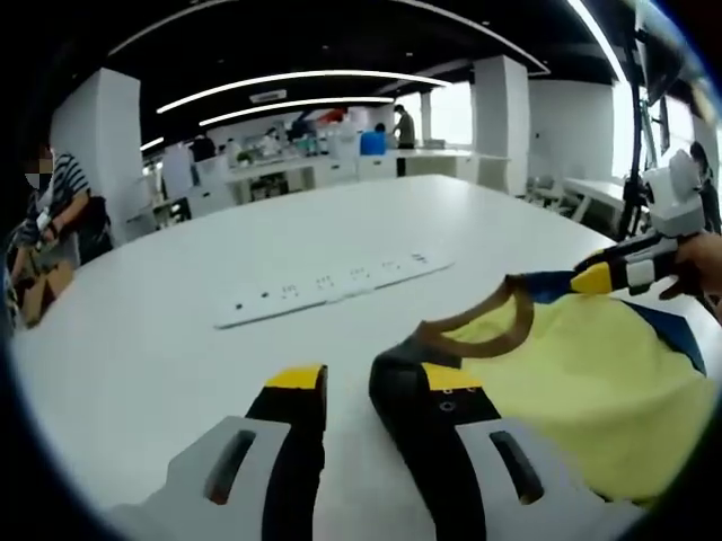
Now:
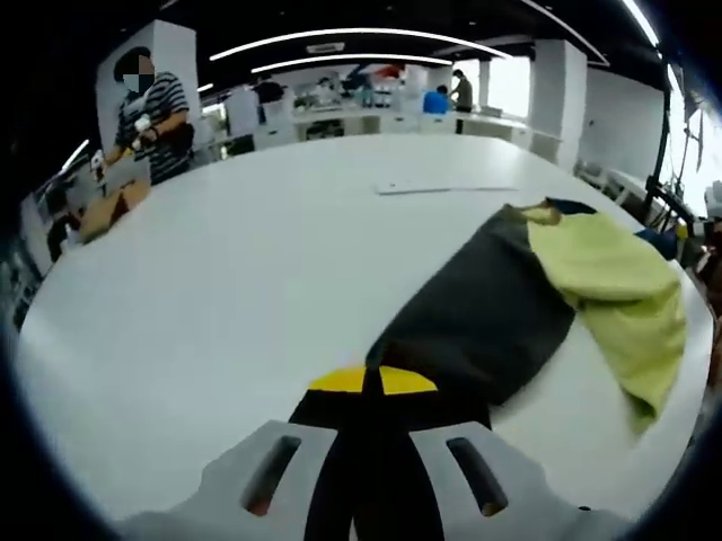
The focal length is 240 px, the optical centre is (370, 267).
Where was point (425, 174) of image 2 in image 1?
[306, 266]
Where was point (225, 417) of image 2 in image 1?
out of view
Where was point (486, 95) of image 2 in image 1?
[429, 127]
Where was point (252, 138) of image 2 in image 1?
[187, 201]
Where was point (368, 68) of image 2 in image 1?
[312, 114]
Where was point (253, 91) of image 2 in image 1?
[188, 149]
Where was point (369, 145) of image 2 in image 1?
[266, 217]
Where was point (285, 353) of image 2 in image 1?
out of view
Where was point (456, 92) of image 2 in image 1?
[398, 130]
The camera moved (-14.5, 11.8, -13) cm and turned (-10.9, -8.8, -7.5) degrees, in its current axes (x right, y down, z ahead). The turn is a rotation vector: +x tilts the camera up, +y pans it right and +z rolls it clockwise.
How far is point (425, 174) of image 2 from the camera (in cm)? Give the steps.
In image 1: (306, 266)
Lens distortion: too large to triangulate
Estimated depth ≈ 45.2 cm
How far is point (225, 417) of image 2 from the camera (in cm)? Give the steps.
In image 1: out of view, so can't triangulate
Estimated depth ≈ 12.6 cm
